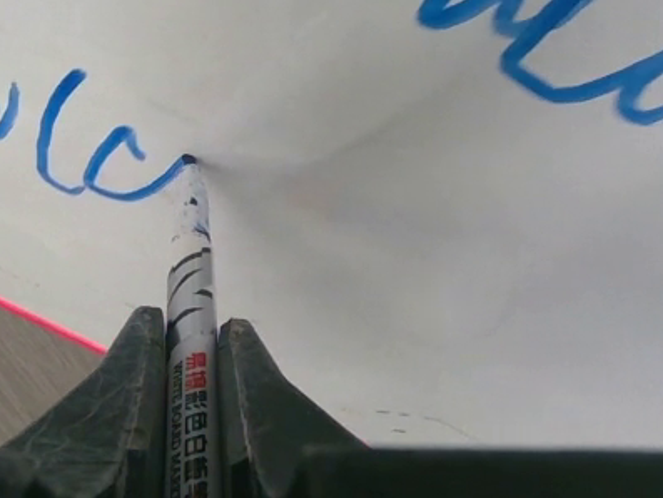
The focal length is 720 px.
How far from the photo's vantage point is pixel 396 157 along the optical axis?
16.4 centimetres

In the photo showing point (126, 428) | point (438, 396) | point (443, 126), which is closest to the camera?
point (126, 428)

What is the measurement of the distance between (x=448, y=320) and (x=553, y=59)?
0.09 meters

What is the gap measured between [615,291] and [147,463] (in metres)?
0.13

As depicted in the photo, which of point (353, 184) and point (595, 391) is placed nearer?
point (353, 184)

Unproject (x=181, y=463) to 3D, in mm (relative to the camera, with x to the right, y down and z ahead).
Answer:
(-22, 31, 103)

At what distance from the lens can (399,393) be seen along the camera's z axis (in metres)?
0.25

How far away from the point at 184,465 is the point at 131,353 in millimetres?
21

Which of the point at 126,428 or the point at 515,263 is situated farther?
the point at 515,263

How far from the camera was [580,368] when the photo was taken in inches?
8.31

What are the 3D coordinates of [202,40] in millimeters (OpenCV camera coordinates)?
(-28, -44, 151)

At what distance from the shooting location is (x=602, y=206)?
16.1 centimetres

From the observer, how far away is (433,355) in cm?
22.7

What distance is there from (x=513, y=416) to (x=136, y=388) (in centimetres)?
17.1

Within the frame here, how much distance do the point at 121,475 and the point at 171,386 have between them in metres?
0.05

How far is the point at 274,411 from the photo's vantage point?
92mm

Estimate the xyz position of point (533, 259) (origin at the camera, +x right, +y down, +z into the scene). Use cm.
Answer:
(4.6, 0.3, 18.0)

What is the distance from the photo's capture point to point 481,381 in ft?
0.76

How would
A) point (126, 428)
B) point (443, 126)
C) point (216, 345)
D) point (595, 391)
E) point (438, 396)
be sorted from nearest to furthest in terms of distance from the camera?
point (126, 428)
point (216, 345)
point (443, 126)
point (595, 391)
point (438, 396)

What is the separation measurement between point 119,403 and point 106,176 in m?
0.12

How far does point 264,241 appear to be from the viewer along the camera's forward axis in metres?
0.20

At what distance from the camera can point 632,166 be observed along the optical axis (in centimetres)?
15.1

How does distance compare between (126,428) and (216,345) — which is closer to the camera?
(126,428)
